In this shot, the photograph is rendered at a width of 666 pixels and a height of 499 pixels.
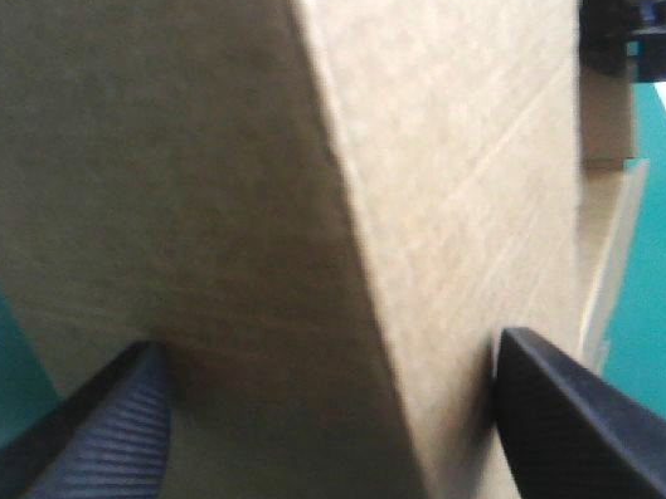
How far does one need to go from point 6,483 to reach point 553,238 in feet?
0.48

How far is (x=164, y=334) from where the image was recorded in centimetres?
11.7

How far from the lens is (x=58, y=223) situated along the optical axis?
0.383 feet

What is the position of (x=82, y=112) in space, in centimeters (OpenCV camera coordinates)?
(-3.9, -2.2, 9.7)

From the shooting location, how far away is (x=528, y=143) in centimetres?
15.0

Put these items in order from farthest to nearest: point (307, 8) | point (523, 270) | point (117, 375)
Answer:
point (523, 270)
point (117, 375)
point (307, 8)

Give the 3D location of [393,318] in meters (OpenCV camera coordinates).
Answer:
(0.009, 0.010, 0.091)

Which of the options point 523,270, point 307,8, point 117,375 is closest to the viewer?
point 307,8

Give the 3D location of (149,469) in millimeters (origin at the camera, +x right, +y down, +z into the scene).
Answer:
(-31, 37, 108)

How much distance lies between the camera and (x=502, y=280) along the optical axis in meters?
0.14

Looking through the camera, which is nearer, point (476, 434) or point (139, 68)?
point (139, 68)

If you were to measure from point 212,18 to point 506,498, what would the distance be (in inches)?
4.94

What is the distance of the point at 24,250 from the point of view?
12.9cm

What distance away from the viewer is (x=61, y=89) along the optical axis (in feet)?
0.32

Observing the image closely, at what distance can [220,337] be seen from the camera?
10.9cm

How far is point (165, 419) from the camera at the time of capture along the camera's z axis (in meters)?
0.12

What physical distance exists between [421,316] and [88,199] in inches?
2.37

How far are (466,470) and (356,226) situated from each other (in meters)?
0.06

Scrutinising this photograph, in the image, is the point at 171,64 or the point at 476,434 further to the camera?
the point at 476,434

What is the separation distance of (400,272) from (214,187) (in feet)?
0.10

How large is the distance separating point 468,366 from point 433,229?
0.104ft

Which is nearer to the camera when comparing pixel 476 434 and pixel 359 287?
pixel 359 287

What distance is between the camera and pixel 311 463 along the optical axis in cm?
11.6
